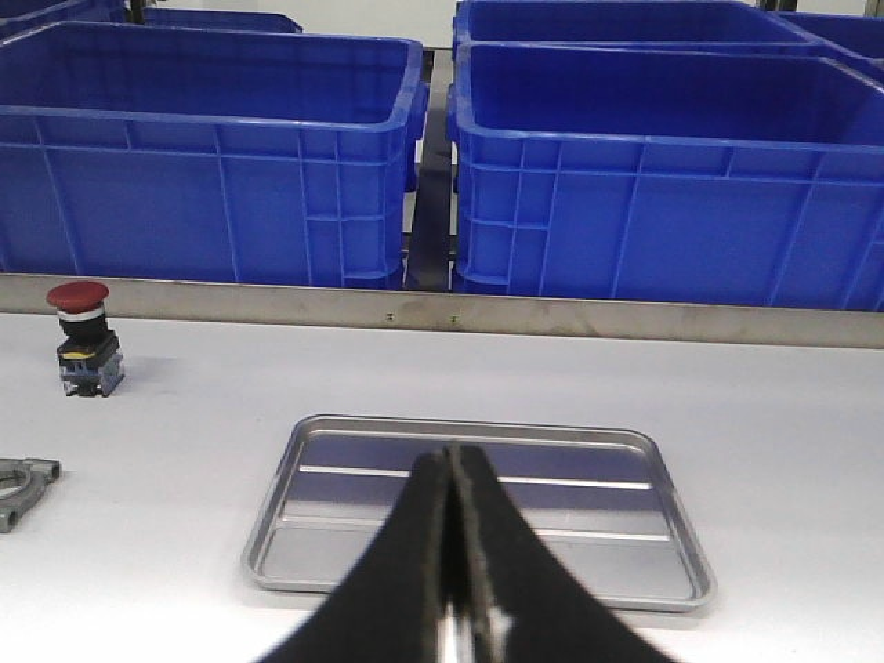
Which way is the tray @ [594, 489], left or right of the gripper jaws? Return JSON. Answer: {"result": "right"}
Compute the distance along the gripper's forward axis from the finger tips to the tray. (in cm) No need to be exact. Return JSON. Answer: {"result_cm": 25}
